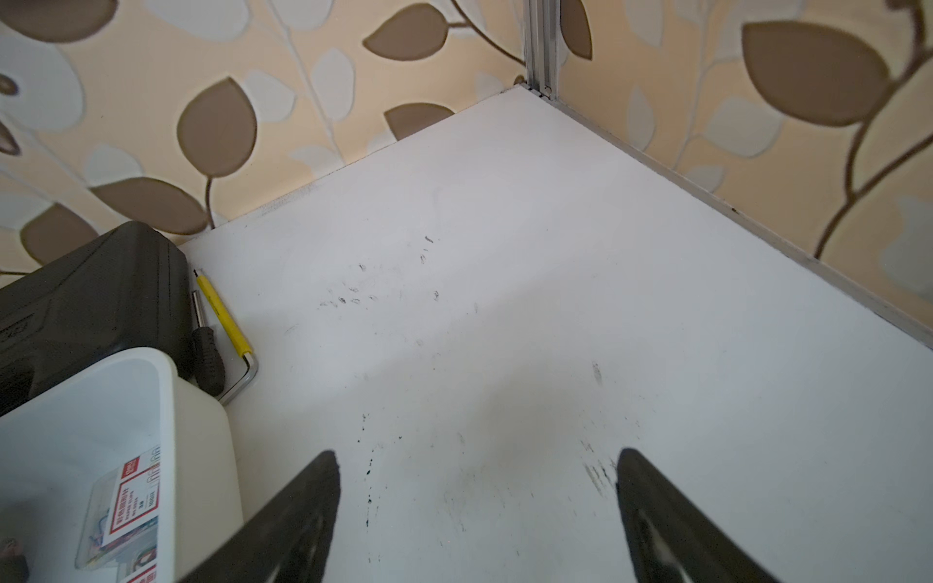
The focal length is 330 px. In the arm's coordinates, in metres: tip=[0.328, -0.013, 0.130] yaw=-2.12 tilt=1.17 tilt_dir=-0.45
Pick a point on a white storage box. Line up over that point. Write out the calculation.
White storage box: at (124, 407)
Spot straight below the gripper: (520, 523)
Gap right in the picture ≈ -0.267 m
Gap up in the picture ≈ 0.059 m
Picture right, in the arm's axes = (cos(yaw), sin(yaw)) = (cos(-2.12), sin(-2.12)) = (-0.522, -0.853)
Picture up, in the arm's axes = (-sin(yaw), cos(yaw)) = (0.853, -0.522)
Move = gap right × picture right + gap up × picture up = -0.267 × (-0.522, -0.853) + 0.059 × (0.853, -0.522) = (0.190, 0.197) m
New position = tip + move = (0.328, -0.013) + (0.190, 0.197) = (0.518, 0.184) m
Distance to move = √(0.190² + 0.197²) = 0.274 m
Already lined up (within 0.02 m)? 0.274 ≥ 0.02, so no
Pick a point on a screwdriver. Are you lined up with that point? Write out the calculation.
Screwdriver: at (209, 363)
Spot straight below the gripper: (520, 523)
Gap right in the picture ≈ -0.255 m
Gap up in the picture ≈ 0.106 m
Picture right, in the arm's axes = (cos(yaw), sin(yaw)) = (cos(-2.12), sin(-2.12)) = (-0.522, -0.853)
Picture up, in the arm's axes = (-sin(yaw), cos(yaw)) = (0.853, -0.522)
Move = gap right × picture right + gap up × picture up = -0.255 × (-0.522, -0.853) + 0.106 × (0.853, -0.522) = (0.224, 0.162) m
New position = tip + move = (0.328, -0.013) + (0.224, 0.162) = (0.552, 0.149) m
Distance to move = √(0.224² + 0.162²) = 0.276 m
Lined up (within 0.02 m)? 0.276 ≥ 0.02, so no
